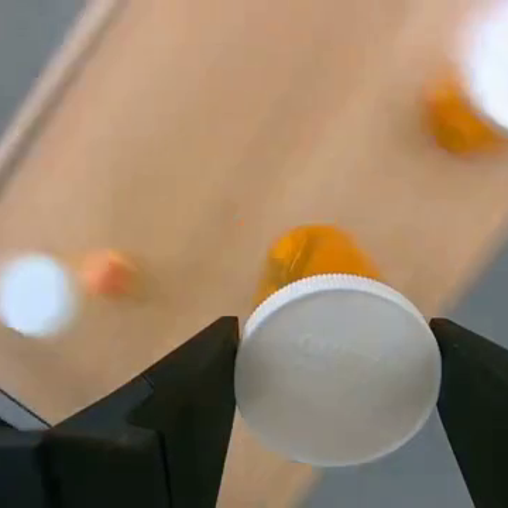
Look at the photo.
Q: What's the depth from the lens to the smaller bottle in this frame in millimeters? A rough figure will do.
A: Looks like 145 millimeters.
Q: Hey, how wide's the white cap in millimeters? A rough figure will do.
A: 42 millimeters or so.
